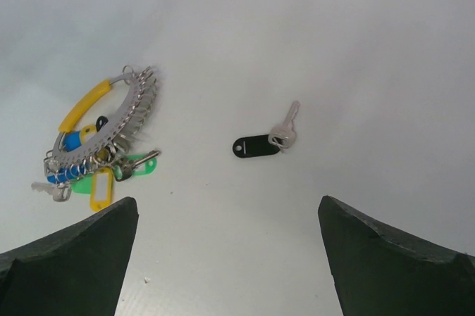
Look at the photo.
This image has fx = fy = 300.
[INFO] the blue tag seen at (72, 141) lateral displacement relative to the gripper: 18 centimeters left.
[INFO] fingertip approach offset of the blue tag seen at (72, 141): 16 centimeters.
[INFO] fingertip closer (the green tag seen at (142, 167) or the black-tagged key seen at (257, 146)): The black-tagged key.
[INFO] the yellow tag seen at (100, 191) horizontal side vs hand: Left.
